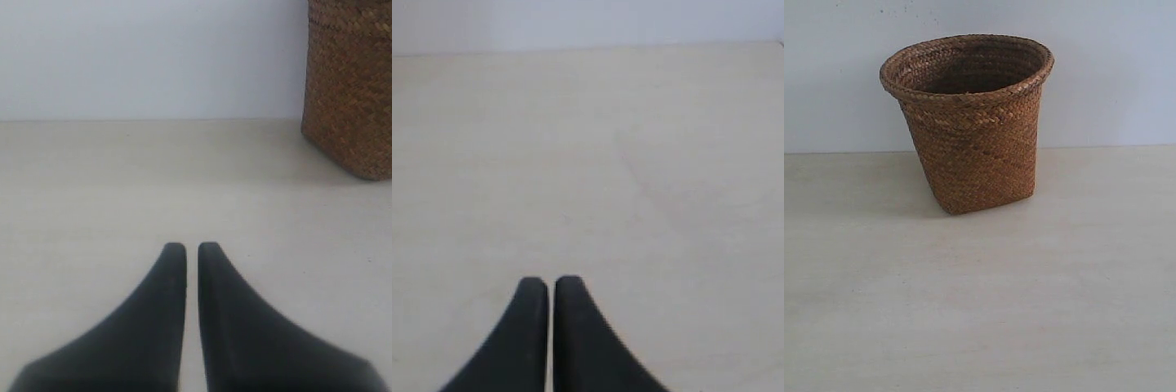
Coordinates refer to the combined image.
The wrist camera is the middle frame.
[request] From the camera, how far is the surface at [473, 45]?
[reply] 63.8 cm
[request] whats closer to the camera the surface at [409, 135] or the surface at [708, 217]
[reply] the surface at [708, 217]
[request] Which would the camera see as farther away: the surface at [706, 360] or the surface at [521, 264]?
[reply] the surface at [521, 264]
